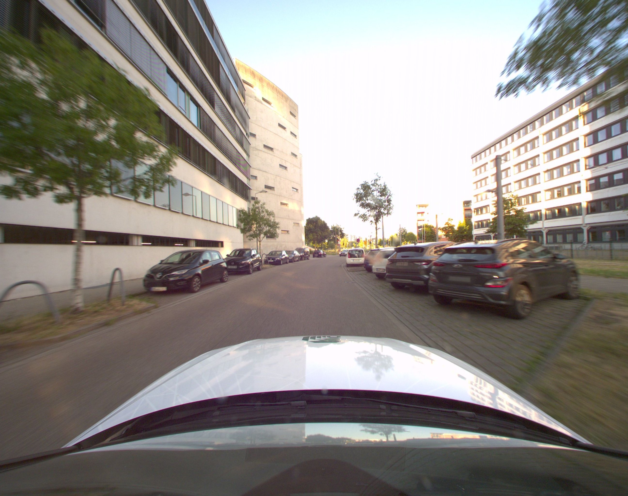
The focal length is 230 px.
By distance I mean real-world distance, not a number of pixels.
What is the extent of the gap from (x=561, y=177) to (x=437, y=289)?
48999 mm

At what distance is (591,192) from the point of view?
108 feet

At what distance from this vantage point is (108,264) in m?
10.6

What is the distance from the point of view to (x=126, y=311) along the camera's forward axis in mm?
5563

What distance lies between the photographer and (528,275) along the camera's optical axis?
4834mm

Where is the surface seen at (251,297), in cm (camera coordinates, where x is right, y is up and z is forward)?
(-222, -165, 778)

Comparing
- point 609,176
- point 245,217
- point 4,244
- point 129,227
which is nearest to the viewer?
point 4,244

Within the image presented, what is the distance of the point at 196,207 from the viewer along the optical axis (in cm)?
1821

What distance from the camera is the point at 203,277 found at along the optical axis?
9129 mm

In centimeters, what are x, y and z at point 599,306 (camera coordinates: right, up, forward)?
(584, -123, 487)

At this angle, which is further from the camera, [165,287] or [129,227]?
[129,227]

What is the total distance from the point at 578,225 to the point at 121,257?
176ft

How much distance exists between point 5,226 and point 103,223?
10.0 ft

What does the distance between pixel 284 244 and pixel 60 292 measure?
102 feet

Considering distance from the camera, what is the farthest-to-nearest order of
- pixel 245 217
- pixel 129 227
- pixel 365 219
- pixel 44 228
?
pixel 245 217 → pixel 365 219 → pixel 129 227 → pixel 44 228

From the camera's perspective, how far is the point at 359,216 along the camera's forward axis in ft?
59.2

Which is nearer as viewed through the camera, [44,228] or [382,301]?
[382,301]

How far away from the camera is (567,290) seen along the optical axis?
578 centimetres

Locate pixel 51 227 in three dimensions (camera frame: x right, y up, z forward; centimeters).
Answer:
(-950, 68, 837)

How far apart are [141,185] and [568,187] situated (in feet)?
177

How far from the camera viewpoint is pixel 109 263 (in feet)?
34.7

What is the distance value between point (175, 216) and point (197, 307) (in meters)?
11.6

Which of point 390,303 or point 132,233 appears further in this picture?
point 132,233
